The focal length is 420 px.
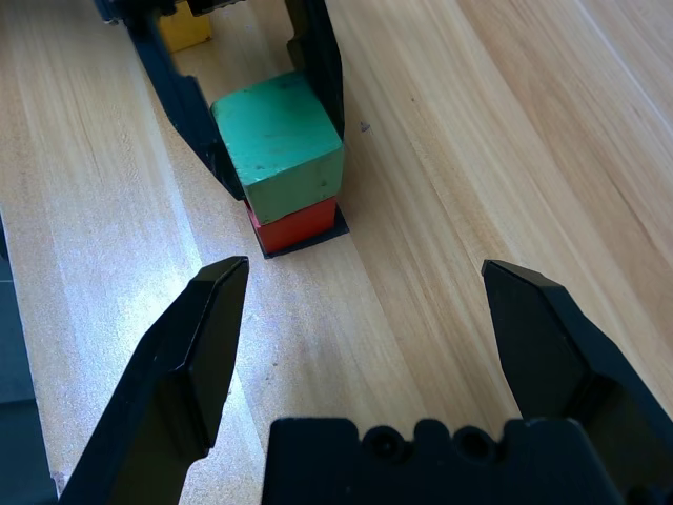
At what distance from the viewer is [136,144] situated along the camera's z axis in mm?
240

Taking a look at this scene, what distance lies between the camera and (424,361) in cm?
20.7

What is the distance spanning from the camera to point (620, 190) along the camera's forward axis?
24.8cm

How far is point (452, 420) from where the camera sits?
19.8cm

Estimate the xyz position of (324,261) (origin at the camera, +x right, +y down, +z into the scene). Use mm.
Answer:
(-3, 5, 223)

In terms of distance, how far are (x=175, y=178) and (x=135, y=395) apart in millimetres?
182

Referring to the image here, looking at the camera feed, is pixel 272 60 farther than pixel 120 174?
Yes

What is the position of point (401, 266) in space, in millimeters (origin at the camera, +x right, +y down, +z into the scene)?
(38, 8, 224)

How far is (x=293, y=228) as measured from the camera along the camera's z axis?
0.204 m

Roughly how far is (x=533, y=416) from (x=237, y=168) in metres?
0.122

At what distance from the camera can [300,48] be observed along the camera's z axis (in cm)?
16.4

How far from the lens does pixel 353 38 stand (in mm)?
278

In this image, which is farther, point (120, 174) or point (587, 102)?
point (587, 102)

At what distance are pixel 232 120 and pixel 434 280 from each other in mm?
130

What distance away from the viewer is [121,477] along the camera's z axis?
2.45 inches

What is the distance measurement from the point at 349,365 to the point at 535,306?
121 millimetres
